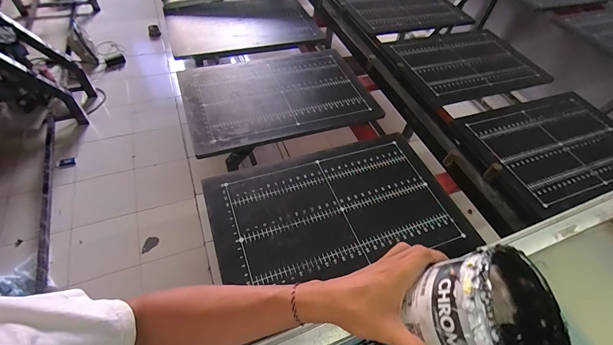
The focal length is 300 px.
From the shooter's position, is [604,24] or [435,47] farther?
[604,24]

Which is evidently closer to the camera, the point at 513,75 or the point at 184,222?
the point at 513,75

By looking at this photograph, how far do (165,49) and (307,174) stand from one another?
2191 mm

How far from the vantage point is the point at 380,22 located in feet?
4.097

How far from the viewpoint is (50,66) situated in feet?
6.698

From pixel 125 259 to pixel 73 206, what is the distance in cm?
42.0

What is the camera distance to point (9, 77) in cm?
177.4

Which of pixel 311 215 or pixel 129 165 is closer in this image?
pixel 311 215

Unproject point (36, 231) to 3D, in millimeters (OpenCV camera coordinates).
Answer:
(-1270, 279, 1416)

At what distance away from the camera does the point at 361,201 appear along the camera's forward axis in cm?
75.8

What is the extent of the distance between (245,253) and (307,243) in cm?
13.8

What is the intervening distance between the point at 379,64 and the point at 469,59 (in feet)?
1.282

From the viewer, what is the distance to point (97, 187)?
1648 mm

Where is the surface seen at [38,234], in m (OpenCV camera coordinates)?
(-1.245, 0.287, 1.400)

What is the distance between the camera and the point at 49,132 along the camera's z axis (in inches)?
68.40

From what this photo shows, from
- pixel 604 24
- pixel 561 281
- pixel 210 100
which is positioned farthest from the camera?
pixel 604 24

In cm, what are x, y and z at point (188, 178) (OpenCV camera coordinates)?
(-68.9, 3.4, 175.6)

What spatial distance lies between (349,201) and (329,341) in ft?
1.258

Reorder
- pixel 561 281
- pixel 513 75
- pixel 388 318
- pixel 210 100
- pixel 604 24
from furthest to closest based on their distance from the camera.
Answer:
pixel 604 24 > pixel 513 75 > pixel 210 100 > pixel 561 281 > pixel 388 318

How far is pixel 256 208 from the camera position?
740 mm

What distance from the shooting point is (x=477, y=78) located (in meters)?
1.077

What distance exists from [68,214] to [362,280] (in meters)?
1.700

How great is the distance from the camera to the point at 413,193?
0.780 m
